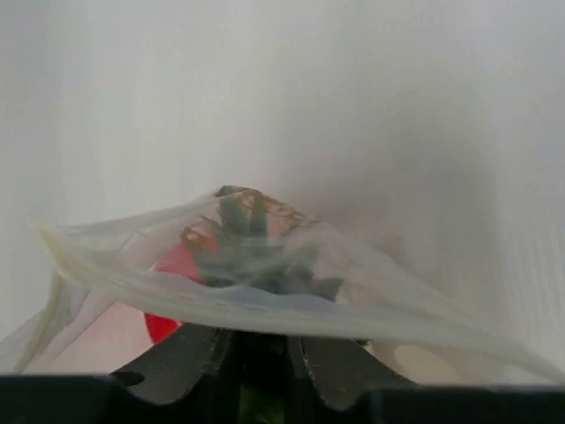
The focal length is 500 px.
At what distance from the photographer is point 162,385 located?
6.8cm

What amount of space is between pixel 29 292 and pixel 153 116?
22.5 cm

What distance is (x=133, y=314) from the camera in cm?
38.4

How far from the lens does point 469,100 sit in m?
0.249

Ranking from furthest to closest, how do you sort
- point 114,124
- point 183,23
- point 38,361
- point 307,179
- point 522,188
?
point 38,361, point 114,124, point 183,23, point 307,179, point 522,188

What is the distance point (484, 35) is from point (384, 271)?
0.130 m

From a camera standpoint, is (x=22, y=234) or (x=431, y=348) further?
(x=22, y=234)

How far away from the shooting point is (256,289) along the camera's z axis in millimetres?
126

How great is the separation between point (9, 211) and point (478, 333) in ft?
1.453

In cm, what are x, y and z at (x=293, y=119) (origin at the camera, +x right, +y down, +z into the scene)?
(0.6, -5.7, 30.5)

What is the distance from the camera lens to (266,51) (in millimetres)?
316

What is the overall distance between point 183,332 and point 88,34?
0.392 m

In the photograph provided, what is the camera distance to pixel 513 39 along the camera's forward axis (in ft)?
0.781

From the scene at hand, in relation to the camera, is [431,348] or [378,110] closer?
[431,348]

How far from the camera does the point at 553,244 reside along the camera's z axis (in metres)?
0.229

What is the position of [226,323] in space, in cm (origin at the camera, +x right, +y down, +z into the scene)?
(-1.2, 2.3, 10.1)

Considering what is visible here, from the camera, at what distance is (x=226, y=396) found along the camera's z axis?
3.14 inches

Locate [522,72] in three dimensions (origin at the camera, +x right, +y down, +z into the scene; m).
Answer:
(0.114, -0.066, 0.236)

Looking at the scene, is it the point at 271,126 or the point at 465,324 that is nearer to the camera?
the point at 465,324

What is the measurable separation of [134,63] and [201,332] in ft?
1.099

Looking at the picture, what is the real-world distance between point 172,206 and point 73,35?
0.193 meters

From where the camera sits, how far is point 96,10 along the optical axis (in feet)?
1.346

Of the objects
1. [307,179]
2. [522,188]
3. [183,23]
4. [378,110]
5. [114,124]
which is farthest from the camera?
[114,124]
